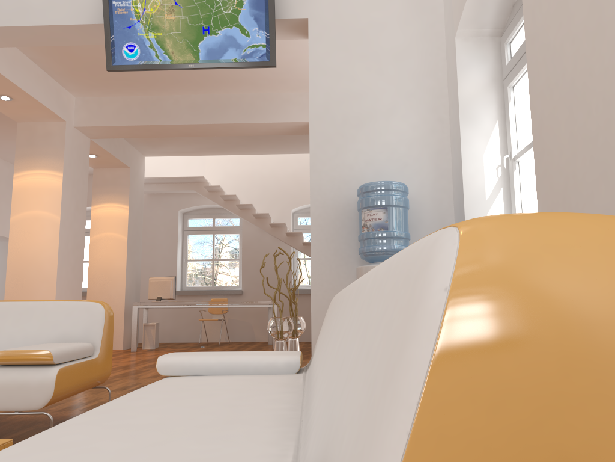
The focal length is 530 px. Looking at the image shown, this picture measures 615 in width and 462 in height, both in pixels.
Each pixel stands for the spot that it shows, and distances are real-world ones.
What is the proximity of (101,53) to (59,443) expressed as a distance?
225 inches

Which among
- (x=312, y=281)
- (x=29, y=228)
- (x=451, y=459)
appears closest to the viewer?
(x=451, y=459)

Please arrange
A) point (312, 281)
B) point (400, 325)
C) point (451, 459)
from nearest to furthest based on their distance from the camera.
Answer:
1. point (451, 459)
2. point (400, 325)
3. point (312, 281)

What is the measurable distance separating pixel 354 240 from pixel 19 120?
4.95 metres

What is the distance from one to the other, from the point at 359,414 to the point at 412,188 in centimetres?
388

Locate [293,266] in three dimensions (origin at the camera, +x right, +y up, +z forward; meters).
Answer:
(-0.29, -0.73, 10.89)

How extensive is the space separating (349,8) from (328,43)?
346 mm

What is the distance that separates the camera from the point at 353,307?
0.83 meters

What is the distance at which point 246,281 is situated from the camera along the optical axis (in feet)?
34.6

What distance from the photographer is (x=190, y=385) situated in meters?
1.63

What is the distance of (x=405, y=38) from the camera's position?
4.37 metres

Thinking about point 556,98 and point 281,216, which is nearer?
point 556,98

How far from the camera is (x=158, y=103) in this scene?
6.96 meters

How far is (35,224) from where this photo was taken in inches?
259

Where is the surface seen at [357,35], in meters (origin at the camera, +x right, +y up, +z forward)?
(0.41, 1.61, 4.39)

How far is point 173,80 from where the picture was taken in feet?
21.4

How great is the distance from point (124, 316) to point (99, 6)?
537 centimetres

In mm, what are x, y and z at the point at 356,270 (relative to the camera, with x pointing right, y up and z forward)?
(353, -284, 3846)

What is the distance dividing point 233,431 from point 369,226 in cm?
285

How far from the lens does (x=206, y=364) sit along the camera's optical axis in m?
1.94

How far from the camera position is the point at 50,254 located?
6508 millimetres

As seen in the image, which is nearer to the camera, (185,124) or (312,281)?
(312,281)
